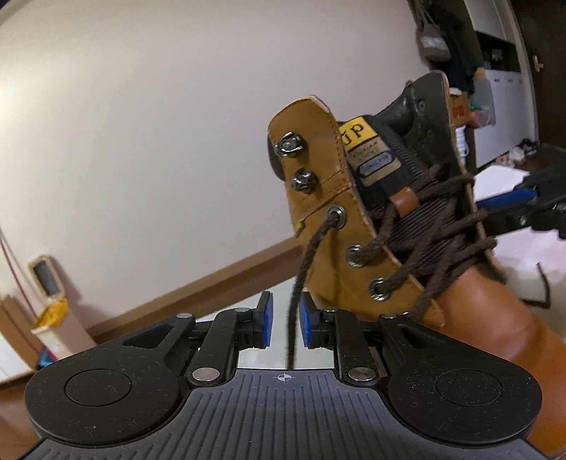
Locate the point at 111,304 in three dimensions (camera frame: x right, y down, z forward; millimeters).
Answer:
(-1113, 458, 1390)

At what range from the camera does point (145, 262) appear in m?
1.399

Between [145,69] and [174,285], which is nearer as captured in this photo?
[145,69]

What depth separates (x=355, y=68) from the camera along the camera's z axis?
4.740 ft

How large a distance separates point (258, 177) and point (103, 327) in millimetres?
1445

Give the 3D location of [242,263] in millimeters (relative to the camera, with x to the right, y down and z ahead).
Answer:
(-266, 194, 1642)

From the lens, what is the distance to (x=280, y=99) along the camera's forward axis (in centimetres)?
136.9

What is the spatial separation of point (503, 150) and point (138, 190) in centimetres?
298.0

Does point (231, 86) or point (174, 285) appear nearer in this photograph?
point (231, 86)

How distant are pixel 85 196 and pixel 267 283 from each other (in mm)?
1161

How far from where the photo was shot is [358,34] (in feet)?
4.452

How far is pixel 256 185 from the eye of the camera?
150.2cm

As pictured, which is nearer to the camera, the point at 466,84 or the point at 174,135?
the point at 174,135

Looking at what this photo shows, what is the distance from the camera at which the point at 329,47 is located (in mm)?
1336

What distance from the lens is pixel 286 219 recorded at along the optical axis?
65.25 inches

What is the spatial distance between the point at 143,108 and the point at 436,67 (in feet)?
7.282

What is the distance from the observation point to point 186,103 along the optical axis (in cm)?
118.9
